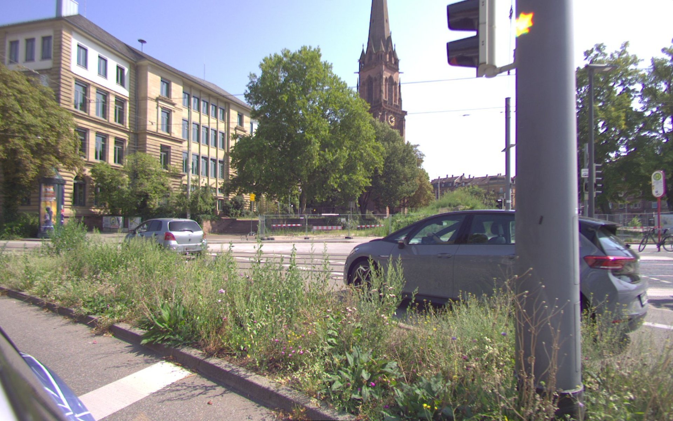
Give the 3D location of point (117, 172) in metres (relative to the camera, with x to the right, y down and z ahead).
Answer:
(-23.86, -3.95, 39.14)

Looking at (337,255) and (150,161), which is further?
(150,161)

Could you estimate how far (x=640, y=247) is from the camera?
139 inches

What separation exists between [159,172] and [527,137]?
37839mm

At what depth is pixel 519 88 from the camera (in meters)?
2.26

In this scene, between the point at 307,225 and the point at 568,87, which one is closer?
the point at 568,87

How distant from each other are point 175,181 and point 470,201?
35.5 m

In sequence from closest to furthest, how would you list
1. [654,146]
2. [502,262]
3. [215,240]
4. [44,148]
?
[502,262] < [215,240] < [44,148] < [654,146]

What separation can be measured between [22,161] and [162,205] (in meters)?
11.3

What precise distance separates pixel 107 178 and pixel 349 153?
81.8 ft

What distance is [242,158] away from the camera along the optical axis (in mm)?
36429

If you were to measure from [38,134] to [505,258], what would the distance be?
30.4 meters

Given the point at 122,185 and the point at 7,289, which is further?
the point at 122,185

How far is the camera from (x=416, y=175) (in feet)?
161

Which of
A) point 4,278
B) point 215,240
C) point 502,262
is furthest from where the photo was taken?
point 215,240

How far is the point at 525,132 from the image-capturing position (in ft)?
7.45

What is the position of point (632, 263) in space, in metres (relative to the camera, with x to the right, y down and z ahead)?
(2.98, 0.52, 3.45)

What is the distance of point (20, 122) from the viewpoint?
2365cm

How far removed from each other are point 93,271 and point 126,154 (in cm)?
3885

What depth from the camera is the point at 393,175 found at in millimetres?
47455

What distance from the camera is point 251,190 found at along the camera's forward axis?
37.5m

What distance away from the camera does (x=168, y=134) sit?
44121 millimetres

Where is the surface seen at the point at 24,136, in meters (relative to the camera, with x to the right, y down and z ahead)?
(-20.85, -4.80, 23.74)
